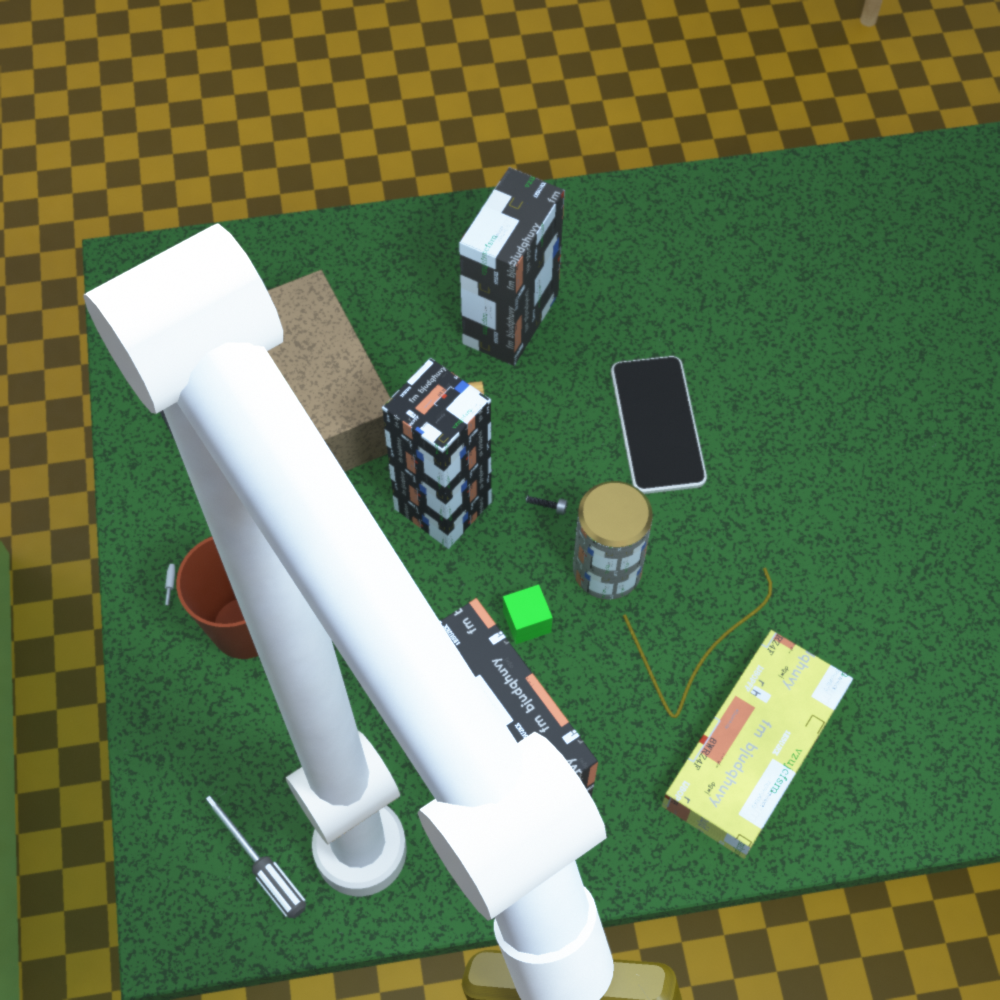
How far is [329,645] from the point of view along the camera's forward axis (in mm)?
997

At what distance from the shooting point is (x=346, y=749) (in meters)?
1.114

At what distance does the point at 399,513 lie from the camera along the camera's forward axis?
154.3cm

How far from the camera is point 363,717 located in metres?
1.446

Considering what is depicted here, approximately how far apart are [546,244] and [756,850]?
1.967 feet

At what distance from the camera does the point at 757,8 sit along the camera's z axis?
2.806 m

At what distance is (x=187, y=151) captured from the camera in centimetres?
265.4

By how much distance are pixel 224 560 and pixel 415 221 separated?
35.35 inches

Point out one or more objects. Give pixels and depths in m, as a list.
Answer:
- cube (527, 614): 1.456 m

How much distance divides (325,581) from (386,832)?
2.306ft

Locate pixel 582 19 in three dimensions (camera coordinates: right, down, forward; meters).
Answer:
(0.145, -0.846, 2.793)

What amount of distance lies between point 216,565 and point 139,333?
2.575 ft

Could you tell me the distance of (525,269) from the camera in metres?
1.501

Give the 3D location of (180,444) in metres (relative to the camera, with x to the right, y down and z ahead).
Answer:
(-0.155, -0.027, 0.770)

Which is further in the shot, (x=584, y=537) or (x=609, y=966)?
(x=584, y=537)

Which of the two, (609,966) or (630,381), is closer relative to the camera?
(609,966)

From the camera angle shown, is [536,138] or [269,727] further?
[536,138]

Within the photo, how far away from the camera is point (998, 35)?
2.779m
